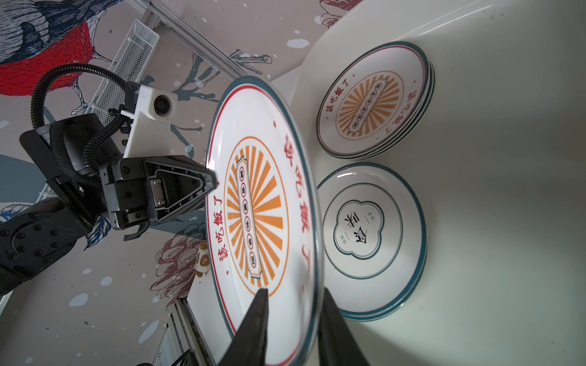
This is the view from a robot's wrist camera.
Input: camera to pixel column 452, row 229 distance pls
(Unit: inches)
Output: 8.3 in.
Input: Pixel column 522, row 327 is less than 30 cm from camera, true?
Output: Yes.
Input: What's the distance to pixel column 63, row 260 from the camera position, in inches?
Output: 19.9 in.
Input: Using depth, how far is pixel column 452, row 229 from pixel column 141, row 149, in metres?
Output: 0.341 m.
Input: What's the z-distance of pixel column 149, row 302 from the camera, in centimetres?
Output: 62.2 cm.
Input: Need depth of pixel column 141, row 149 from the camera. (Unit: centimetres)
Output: 22.8 cm.
